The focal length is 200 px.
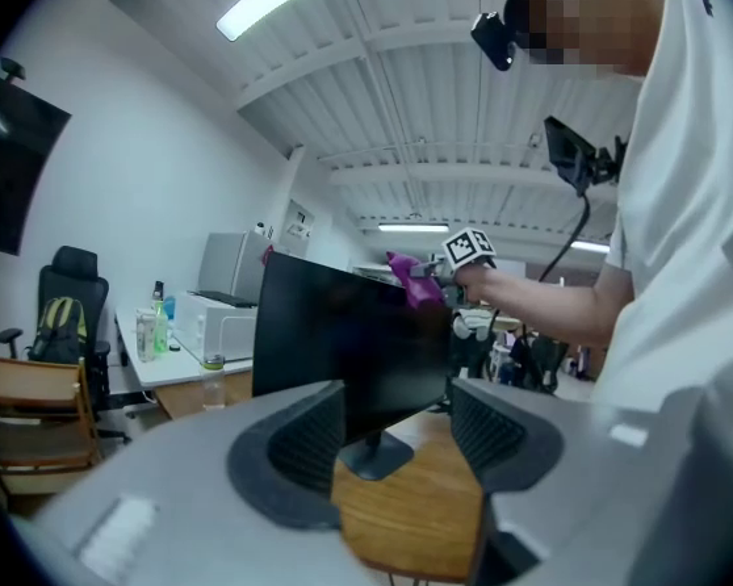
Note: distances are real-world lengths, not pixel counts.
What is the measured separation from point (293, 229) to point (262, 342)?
2114 mm

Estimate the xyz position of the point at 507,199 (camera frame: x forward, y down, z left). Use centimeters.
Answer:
(217.4, -130.1, -192.7)

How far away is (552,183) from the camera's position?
135.6 centimetres

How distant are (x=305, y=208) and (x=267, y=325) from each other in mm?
2281

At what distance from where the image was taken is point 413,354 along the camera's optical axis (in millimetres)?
478

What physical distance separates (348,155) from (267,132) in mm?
966

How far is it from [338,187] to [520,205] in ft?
8.929

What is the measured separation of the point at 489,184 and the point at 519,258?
176.3cm

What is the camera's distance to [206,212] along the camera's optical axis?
1.374m

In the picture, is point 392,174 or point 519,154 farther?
point 392,174

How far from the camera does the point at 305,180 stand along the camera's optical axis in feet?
6.931

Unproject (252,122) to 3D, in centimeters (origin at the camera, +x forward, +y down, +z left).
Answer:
(148.6, -167.9, 118.5)

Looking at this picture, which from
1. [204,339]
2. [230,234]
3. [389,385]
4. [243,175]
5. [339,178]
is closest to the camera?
[389,385]

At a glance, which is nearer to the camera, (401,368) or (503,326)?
(401,368)

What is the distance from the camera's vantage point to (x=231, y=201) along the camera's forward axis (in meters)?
1.562

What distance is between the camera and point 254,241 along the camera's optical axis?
1326 millimetres

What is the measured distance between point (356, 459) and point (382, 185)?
9.661 feet

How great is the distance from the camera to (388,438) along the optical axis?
493mm

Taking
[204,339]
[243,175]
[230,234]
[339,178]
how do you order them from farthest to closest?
[339,178] → [243,175] → [230,234] → [204,339]

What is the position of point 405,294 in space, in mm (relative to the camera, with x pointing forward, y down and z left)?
(455, 5, -90)

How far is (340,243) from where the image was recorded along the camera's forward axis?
3335 millimetres

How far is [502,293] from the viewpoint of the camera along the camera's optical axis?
0.310 metres

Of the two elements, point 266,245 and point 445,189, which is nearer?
point 266,245
